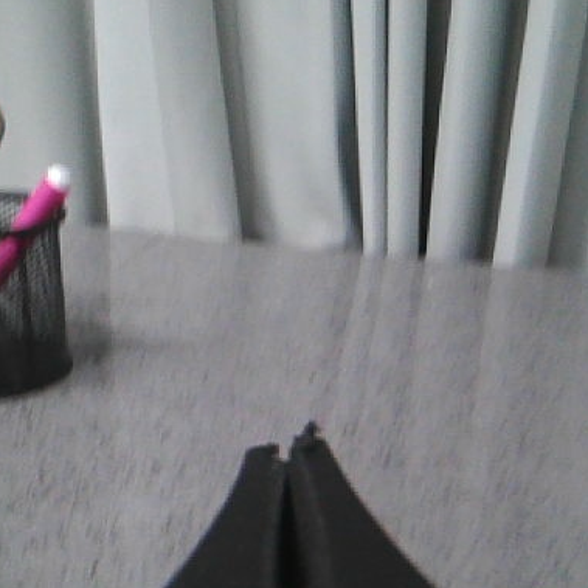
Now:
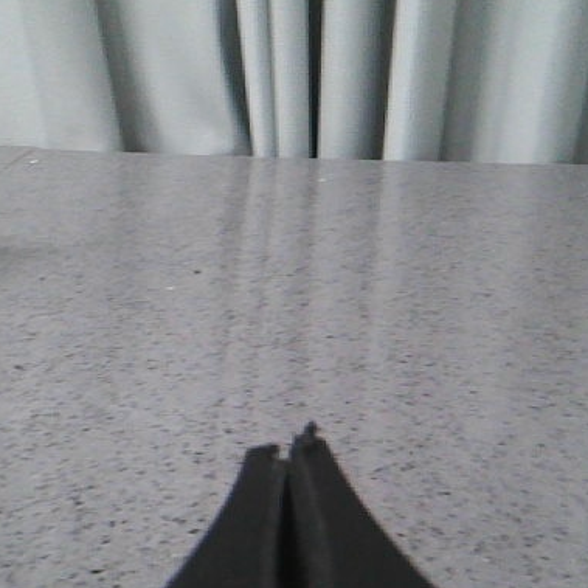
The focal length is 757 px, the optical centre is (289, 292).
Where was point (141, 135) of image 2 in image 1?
[260, 228]
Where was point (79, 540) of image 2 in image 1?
out of view
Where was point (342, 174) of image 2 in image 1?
[450, 277]
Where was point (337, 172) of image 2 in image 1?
[446, 275]
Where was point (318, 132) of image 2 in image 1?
[428, 230]
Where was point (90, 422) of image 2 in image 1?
hidden
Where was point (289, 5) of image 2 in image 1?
[408, 116]
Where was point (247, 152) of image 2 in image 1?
[358, 250]
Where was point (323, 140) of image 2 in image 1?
[433, 238]
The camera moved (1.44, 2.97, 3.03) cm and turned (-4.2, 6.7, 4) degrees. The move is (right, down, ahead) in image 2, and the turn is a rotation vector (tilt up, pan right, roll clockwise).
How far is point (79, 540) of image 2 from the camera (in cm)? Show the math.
In image 1: out of view, so can't triangulate
Depth by eye ≈ 22.8 cm
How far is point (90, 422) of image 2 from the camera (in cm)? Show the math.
In image 1: hidden, so can't triangulate
Depth by eye ≈ 28.2 cm
